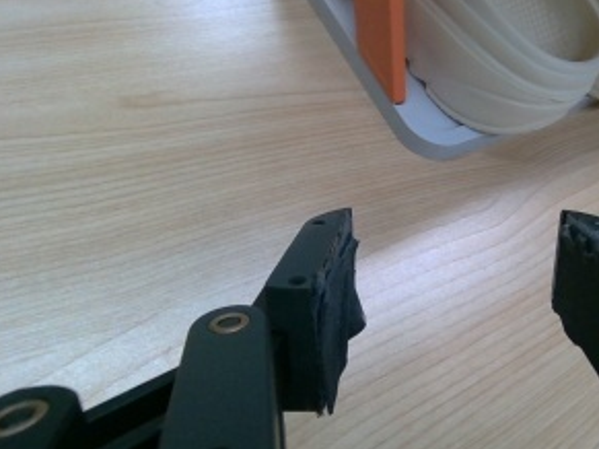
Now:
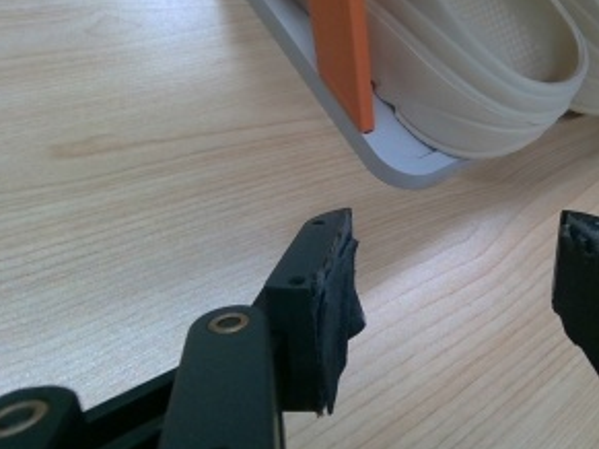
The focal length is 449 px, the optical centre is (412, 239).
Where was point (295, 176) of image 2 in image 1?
[330, 139]
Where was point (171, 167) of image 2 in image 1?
[221, 123]
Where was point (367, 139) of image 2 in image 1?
[398, 109]
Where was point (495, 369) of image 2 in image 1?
[505, 329]
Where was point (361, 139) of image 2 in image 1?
[392, 109]
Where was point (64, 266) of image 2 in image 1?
[126, 198]
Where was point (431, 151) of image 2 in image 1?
[457, 125]
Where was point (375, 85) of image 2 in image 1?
[409, 62]
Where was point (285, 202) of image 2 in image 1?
[319, 161]
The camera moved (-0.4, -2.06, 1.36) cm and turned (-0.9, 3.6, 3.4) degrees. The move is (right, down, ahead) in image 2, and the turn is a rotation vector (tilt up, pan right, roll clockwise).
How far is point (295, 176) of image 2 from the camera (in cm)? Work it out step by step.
In image 1: (330, 139)
Lens distortion: small
Without the rotation = (330, 139) rotated by (0.9, -3.6, -3.4) degrees = (294, 136)
Parallax in y = 136 - 176 = -40 px
Pixels from centre = 136 - 239 = -103 px
Depth = (focal length * move down - pixels from centre * move ahead) / parallax = (449 * (-2.06) - (-103) * 1.36) / (-40) = (-924.94 - (-140.08)) / (-40) = -784.86 / (-40) = 19.6 cm
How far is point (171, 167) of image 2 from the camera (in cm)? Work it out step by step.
In image 1: (221, 123)
Lens distortion: small
Without the rotation = (221, 123) rotated by (0.9, -3.6, -3.4) degrees = (179, 125)
Parallax in y = 125 - 167 = -42 px
Pixels from centre = 125 - 239 = -114 px
Depth = (focal length * move down - pixels from centre * move ahead) / parallax = (449 * (-2.06) - (-114) * 1.36) / (-42) = (-924.94 - (-155.04)) / (-42) = -769.9 / (-42) = 18.3 cm
